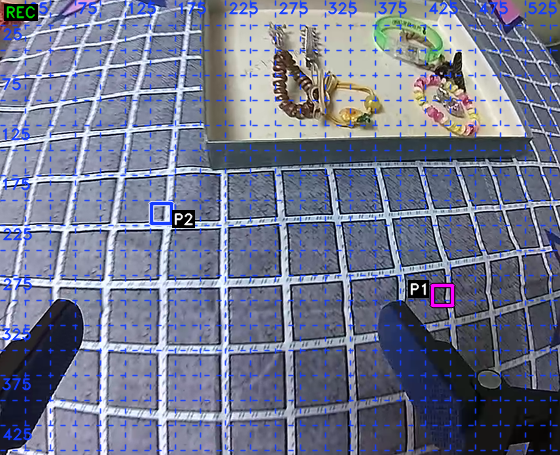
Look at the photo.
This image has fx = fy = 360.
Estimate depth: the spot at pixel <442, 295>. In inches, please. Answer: 9.1 in
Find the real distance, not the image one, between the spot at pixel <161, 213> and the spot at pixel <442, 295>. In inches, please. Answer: 8.1 in
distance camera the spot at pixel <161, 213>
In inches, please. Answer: 9.3 in
